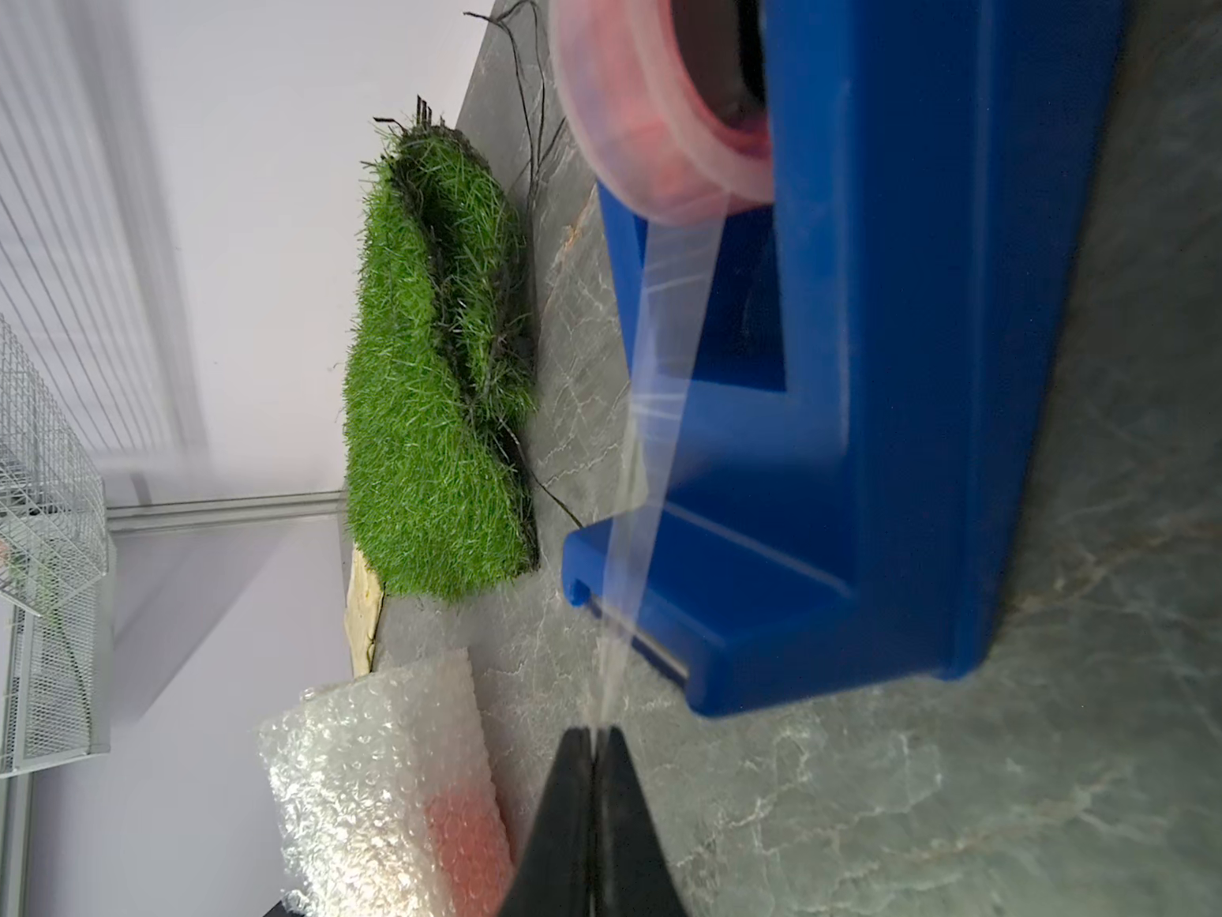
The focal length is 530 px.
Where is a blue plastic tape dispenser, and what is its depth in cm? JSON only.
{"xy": [890, 411], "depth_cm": 7.1}
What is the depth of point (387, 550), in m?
0.41
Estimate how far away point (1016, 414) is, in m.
0.08
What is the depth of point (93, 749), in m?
0.62
